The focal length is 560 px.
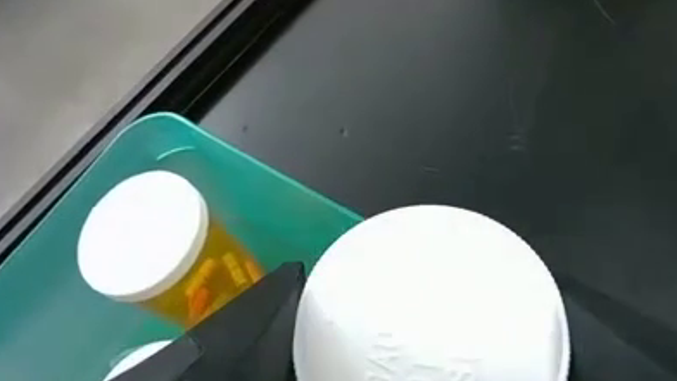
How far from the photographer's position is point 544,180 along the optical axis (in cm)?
22.3

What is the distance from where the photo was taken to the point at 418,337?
86 mm

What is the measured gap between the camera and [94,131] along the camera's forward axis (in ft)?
0.948

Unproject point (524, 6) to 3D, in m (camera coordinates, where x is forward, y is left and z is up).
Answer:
(0.271, -0.092, 0.091)

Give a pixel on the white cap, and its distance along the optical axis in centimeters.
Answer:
[429,345], 8.5 centimeters

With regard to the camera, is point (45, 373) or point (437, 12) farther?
point (437, 12)

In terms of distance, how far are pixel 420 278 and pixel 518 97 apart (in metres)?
0.178

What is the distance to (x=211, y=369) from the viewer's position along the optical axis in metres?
0.066

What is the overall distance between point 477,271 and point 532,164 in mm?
151

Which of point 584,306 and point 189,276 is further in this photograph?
point 189,276

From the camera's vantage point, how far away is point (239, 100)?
29.7 cm

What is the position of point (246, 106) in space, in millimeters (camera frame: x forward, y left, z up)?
(293, 48, 44)

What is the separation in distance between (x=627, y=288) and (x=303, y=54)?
0.195 m

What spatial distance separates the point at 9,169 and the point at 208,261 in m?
1.654

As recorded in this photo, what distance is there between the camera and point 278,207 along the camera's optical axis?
0.707ft

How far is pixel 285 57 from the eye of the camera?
30.2cm

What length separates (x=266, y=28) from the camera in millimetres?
316

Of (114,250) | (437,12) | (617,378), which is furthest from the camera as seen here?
(437,12)
